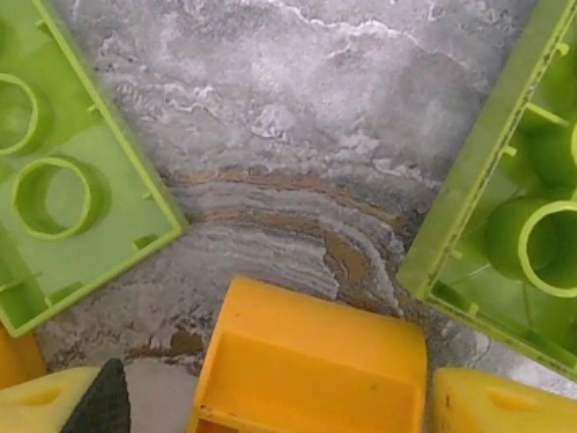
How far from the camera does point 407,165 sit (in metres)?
0.111

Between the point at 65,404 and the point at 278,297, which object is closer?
the point at 65,404

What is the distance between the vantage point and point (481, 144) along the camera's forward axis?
0.323 ft

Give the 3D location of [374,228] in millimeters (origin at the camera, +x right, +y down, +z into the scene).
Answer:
(15, 2, 112)

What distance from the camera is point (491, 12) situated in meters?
0.110

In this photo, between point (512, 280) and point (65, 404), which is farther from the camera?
point (512, 280)

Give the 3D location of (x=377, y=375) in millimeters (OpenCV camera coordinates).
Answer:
(12, 22, 92)

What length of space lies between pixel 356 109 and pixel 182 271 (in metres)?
0.041

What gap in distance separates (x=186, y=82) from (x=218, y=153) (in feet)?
0.046

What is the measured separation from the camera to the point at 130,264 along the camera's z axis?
9.8 cm

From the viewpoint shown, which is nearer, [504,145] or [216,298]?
[504,145]

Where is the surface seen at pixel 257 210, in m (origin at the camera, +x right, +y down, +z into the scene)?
(-0.005, -0.001, 0.112)

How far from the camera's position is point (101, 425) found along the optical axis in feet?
0.274

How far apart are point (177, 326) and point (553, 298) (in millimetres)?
63

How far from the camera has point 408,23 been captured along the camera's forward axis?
0.110m

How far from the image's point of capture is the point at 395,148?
11.1 centimetres

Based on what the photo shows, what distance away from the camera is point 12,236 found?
10.5 cm

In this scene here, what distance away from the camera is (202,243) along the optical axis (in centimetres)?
11.2

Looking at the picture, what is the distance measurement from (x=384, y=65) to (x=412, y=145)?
0.015 m
